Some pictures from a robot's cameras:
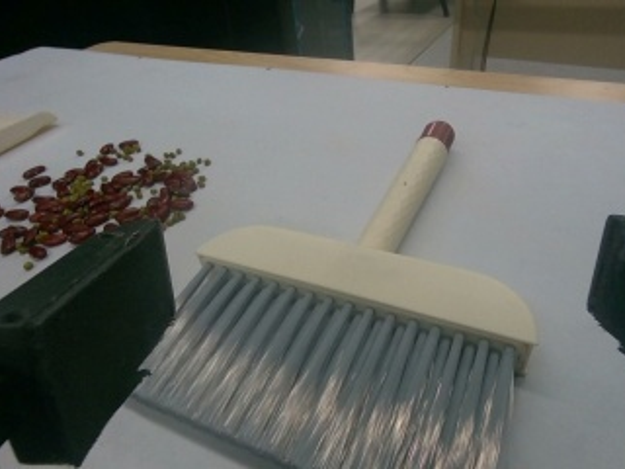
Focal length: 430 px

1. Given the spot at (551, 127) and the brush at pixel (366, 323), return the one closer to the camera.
It's the brush at pixel (366, 323).
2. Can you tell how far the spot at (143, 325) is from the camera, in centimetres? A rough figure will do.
Looks like 8 cm.
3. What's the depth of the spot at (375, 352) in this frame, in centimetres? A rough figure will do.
Looks like 17 cm.
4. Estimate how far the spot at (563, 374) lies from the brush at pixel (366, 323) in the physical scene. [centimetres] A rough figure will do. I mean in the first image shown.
Roughly 8 cm in a straight line.
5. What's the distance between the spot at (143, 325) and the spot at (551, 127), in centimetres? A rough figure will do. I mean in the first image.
Approximately 34 cm.
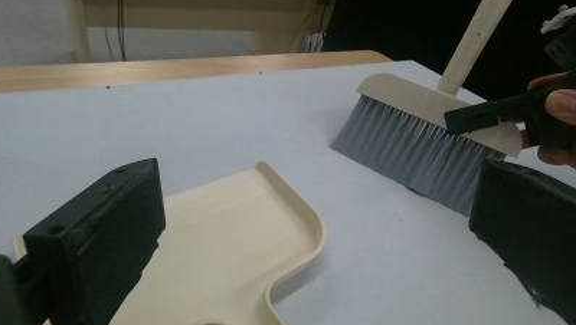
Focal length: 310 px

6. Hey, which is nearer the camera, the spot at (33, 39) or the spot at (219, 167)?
the spot at (219, 167)
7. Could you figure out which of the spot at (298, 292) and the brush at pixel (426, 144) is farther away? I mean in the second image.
The brush at pixel (426, 144) lies farther out.
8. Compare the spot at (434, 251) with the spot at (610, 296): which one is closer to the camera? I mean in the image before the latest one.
the spot at (610, 296)
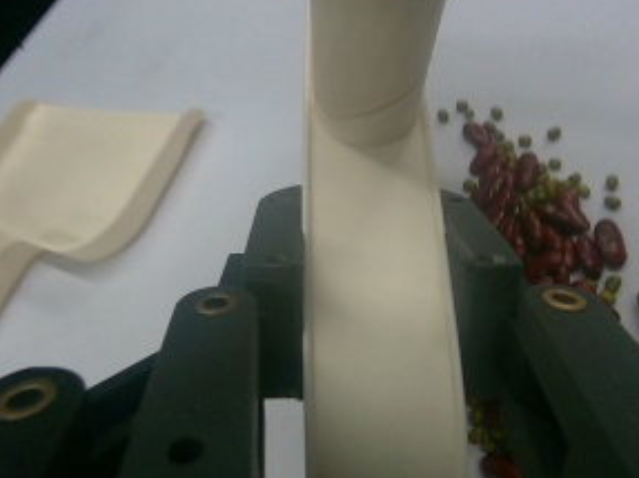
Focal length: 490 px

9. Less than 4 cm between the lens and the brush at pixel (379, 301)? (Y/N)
N.
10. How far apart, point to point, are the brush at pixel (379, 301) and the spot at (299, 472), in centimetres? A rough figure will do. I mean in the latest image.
approx 11 cm
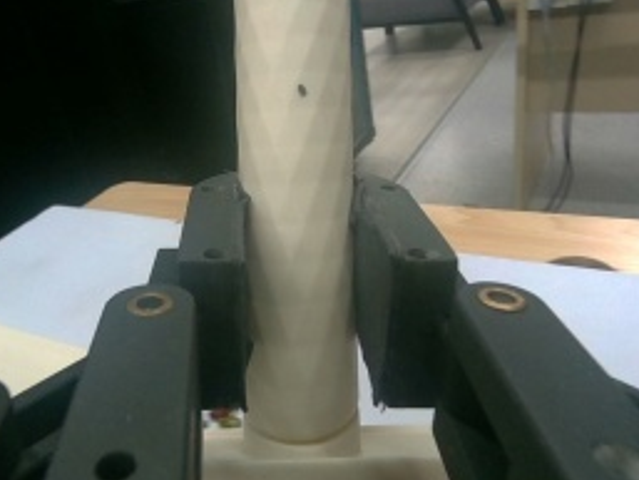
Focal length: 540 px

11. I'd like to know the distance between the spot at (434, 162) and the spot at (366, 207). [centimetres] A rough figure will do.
It comes to 211 cm.
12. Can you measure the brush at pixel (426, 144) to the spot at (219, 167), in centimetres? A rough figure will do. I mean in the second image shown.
roughly 20 cm
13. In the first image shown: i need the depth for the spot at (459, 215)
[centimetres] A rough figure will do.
Roughly 25 cm.
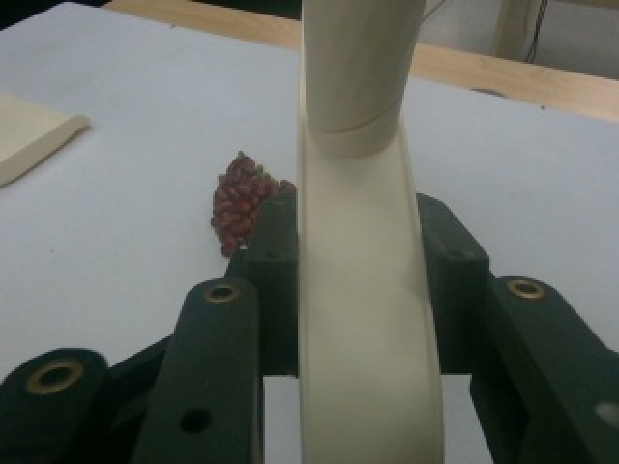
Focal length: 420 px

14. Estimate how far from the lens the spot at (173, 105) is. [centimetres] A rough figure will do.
About 37 cm.
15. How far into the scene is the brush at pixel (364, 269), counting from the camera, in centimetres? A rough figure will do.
It's 8 cm away.
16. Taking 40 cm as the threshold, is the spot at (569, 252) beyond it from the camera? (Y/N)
N.
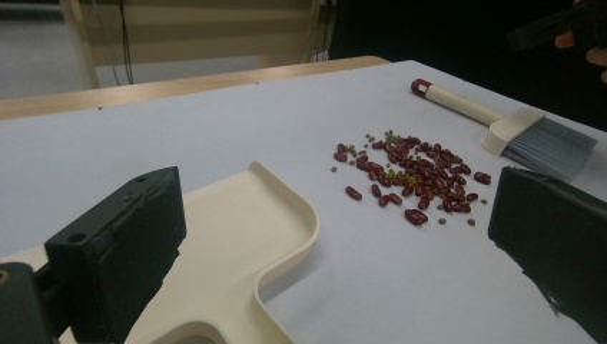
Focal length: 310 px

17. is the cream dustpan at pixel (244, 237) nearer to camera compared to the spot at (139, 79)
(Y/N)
Y.
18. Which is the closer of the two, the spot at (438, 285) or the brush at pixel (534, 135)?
That would be the spot at (438, 285).
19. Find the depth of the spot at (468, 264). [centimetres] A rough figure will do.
22 cm.
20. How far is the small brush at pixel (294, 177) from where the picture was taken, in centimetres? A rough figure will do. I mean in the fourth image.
Estimated at 9 cm.
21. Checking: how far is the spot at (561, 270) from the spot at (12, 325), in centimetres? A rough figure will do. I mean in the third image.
~27 cm
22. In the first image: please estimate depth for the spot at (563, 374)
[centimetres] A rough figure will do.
It's about 16 cm away.
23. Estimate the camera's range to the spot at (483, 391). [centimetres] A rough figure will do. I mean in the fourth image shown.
Estimated at 7 cm.
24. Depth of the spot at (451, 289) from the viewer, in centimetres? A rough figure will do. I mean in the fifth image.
Looks like 8 cm.
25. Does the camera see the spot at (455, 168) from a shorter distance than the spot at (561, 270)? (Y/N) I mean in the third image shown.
N.
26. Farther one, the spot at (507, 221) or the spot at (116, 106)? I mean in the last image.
The spot at (116, 106), I'd say.
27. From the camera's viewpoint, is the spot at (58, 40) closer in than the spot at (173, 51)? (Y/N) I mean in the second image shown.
N.
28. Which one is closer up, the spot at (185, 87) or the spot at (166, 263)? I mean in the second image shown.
The spot at (166, 263) is closer.
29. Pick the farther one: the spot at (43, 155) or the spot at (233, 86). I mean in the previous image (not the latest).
The spot at (233, 86) is further.
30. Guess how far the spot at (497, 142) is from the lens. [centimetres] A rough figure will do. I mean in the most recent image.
Close to 36 cm.
